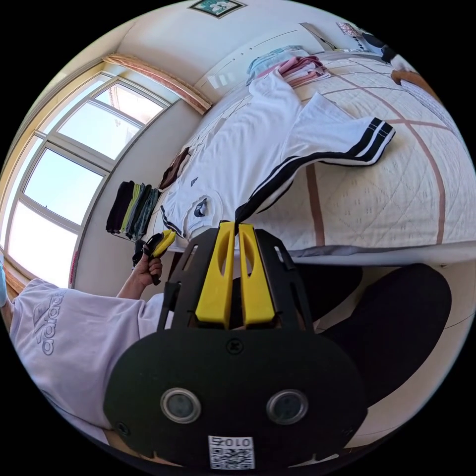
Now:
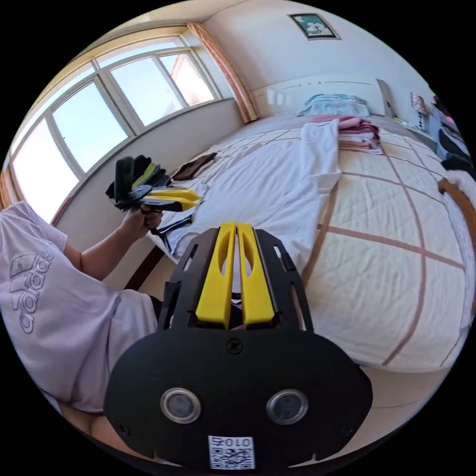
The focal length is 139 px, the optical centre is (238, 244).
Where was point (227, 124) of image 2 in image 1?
[186, 123]
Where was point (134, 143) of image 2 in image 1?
[111, 178]
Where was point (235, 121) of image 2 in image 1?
[193, 117]
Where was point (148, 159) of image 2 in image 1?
[131, 182]
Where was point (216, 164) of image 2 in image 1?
[193, 156]
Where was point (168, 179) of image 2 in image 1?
[157, 191]
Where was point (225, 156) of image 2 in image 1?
[197, 146]
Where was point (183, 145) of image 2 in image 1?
[156, 159]
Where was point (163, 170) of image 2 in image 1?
[149, 186]
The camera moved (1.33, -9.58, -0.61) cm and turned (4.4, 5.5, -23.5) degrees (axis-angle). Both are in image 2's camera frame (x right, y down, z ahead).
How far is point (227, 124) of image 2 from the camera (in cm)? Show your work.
In image 1: (186, 123)
Lens distortion: too large to triangulate
Depth by eye ≈ 179.3 cm
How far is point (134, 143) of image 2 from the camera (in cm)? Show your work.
In image 1: (111, 178)
Lens distortion: too large to triangulate
Depth by eye ≈ 106.8 cm
